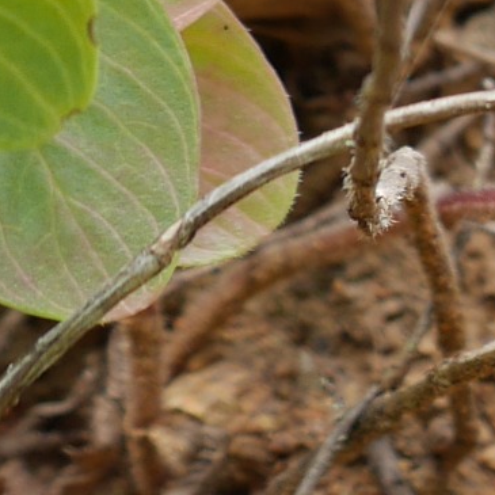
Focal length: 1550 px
the fuzzy plant stem seen at [440, 292] size along longest axis: 34 mm
measured depth of the round green leaf seen at [238, 133]: 146 mm
the fuzzy plant stem seen at [440, 292] depth estimate: 157 mm
